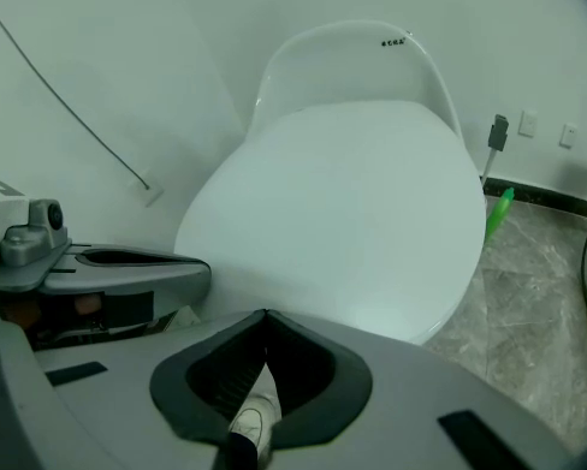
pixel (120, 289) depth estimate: 0.07 meters
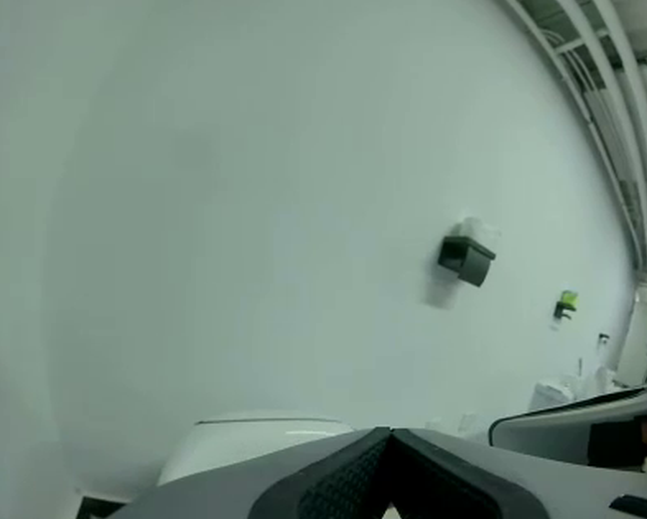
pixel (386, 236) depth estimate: 0.71 meters
